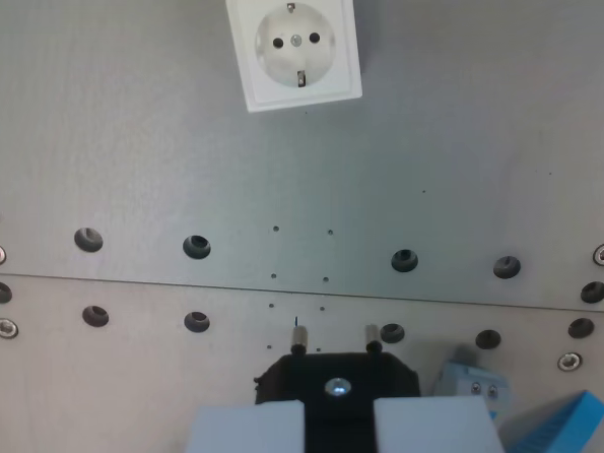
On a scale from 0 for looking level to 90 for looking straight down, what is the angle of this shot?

64 deg

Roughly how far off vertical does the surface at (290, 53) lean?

86 deg

